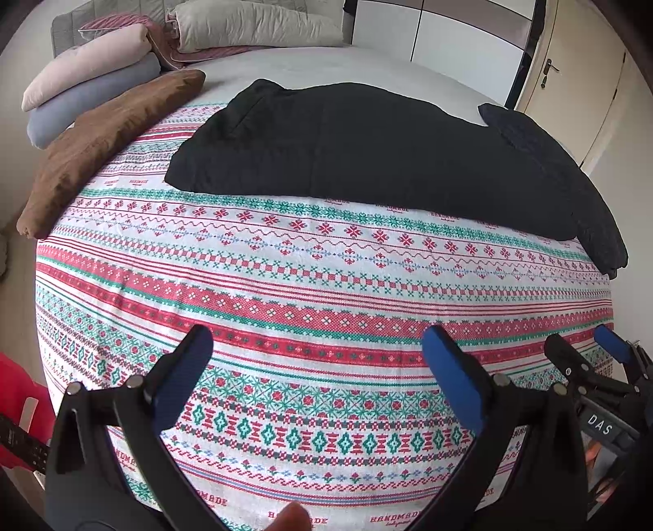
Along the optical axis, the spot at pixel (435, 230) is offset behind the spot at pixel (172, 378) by 18.8cm.
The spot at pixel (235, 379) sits 16.2cm from the camera.
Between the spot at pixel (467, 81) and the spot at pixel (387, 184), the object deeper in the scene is the spot at pixel (467, 81).
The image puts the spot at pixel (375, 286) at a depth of 21.3cm.
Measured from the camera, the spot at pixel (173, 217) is 24.3cm away.
